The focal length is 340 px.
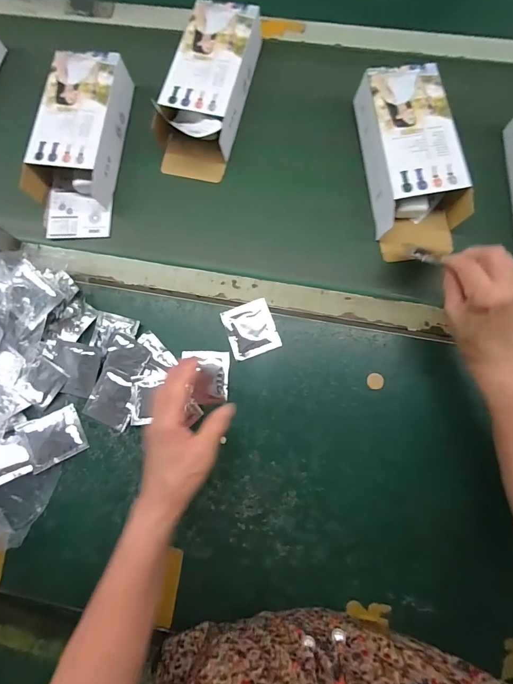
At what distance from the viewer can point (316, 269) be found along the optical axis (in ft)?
1.71

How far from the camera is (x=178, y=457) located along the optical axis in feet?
1.11

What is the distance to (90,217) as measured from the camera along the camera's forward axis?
513mm

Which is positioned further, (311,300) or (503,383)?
(311,300)

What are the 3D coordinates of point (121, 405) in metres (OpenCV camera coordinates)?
(-0.178, 0.083, 0.450)

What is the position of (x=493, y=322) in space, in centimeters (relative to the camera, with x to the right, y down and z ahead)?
(24.5, -2.0, 35.2)

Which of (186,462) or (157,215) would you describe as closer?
(186,462)

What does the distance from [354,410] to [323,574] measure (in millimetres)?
199

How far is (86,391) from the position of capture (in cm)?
46.0

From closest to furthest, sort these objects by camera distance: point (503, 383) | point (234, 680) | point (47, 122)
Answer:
point (234, 680)
point (503, 383)
point (47, 122)

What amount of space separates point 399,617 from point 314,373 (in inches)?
11.73

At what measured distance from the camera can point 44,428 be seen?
443 mm

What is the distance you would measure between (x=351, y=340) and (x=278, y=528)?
254 mm

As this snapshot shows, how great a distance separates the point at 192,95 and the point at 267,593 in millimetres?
655

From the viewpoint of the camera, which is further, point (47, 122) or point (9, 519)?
point (47, 122)

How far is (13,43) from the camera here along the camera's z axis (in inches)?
22.47

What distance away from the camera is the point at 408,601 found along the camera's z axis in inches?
15.91

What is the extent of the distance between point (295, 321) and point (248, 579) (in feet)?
1.06

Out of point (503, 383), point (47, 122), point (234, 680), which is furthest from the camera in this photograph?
point (47, 122)

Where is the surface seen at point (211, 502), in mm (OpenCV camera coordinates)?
(-57, 200, 427)

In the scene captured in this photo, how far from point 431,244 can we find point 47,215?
55.5 cm

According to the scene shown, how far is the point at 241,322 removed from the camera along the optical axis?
0.47m

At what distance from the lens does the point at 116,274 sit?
19.39 inches
